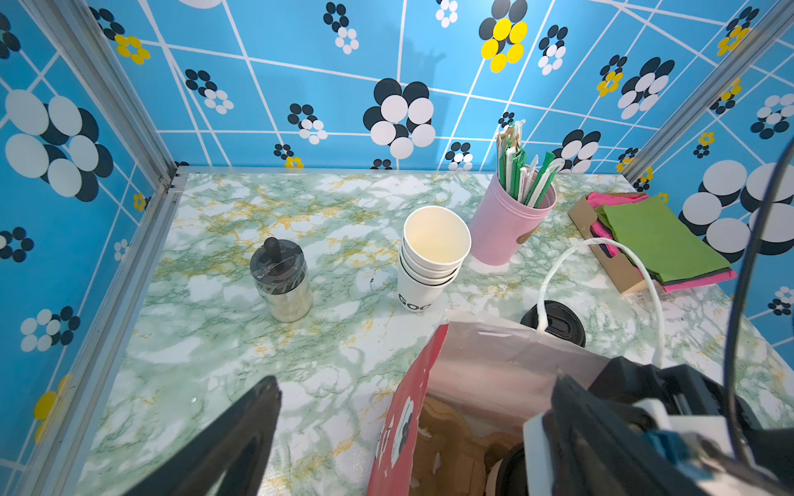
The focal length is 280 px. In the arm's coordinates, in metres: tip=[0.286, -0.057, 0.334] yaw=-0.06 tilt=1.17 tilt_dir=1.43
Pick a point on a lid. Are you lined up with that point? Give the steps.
Lid: pixel (511, 472)
Going straight down, the gripper lands at: (362, 455)
Error right in the image ≈ 0.129 m
Error up in the image ≈ -0.017 m
Image right, in the arm's axes = (cos(yaw), sin(yaw)) = (cos(-0.06), sin(-0.06)) = (0.998, -0.060)
Image up, in the arm's axes = (-sin(yaw), cos(yaw)) = (0.060, 0.998)
Move = error right × image right + error up × image up = 0.129 × (0.998, -0.060) + (-0.017) × (0.060, 0.998) = (0.128, -0.025) m
Target = tip + move = (0.286, -0.057) + (0.128, -0.025) = (0.414, -0.082) m
Distance to move = √(0.128² + (-0.025)²) = 0.130 m
Lined up (within 0.02 m)? 0.130 ≥ 0.02, so no
